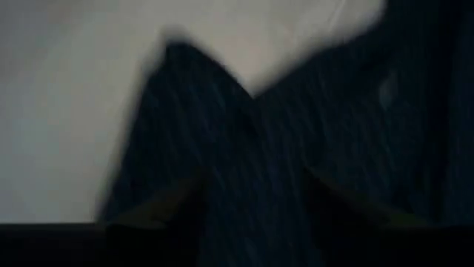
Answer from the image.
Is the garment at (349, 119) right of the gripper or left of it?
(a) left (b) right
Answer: b
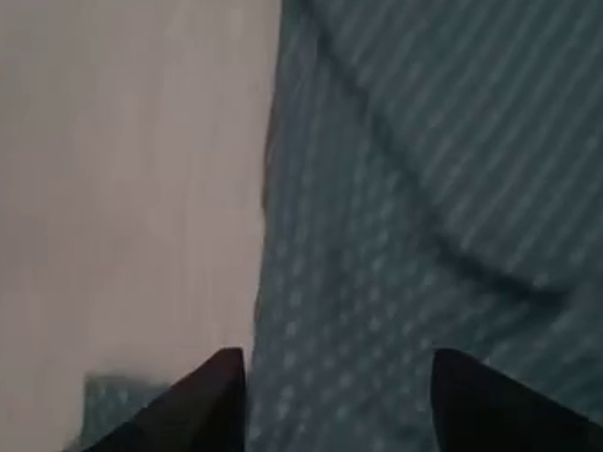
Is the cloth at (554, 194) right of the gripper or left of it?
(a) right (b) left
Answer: a
